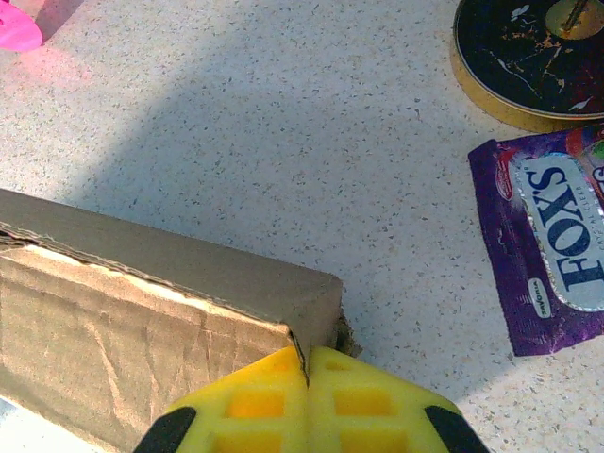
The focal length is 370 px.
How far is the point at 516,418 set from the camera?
21.4 centimetres

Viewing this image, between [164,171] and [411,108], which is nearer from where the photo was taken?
[411,108]

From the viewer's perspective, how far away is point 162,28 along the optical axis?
38.4 cm

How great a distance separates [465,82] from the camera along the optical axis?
0.884 ft

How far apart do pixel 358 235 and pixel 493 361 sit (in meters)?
0.118

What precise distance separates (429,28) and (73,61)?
0.378 metres

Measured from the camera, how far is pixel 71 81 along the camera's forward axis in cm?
40.1

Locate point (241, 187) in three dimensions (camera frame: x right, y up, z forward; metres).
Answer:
(-0.052, 0.036, 0.307)

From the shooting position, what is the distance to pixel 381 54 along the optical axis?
30.4 centimetres

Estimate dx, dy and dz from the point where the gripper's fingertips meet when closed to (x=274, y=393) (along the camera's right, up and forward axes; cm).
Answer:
(-0.7, 0.3, -2.2)

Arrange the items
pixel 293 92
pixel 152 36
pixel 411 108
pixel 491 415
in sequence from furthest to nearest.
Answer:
pixel 152 36 → pixel 293 92 → pixel 411 108 → pixel 491 415

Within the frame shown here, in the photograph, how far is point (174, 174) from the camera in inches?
12.97

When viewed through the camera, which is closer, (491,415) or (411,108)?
(491,415)

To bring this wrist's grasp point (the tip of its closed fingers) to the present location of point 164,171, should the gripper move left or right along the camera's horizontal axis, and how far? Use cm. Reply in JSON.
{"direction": "left", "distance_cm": 12.7}

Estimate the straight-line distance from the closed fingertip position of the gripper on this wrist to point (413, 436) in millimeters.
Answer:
40

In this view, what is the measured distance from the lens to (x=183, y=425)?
0.059 metres

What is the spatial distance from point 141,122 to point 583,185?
0.360m

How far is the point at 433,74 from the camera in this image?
11.31 inches

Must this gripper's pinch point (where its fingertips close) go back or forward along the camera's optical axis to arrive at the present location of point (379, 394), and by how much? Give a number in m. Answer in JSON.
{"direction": "back", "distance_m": 0.022}

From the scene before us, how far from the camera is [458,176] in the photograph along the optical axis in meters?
0.261

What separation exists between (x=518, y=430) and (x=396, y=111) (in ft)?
0.748

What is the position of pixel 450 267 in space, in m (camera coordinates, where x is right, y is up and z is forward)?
(0.099, -0.025, 0.247)

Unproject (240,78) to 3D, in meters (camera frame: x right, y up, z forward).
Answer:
(-0.058, 0.139, 0.338)

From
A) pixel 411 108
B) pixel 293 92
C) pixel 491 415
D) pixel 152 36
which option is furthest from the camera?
pixel 152 36

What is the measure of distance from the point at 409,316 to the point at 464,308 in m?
0.036

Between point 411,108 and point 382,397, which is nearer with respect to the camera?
point 382,397

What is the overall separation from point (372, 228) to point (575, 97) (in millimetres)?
154
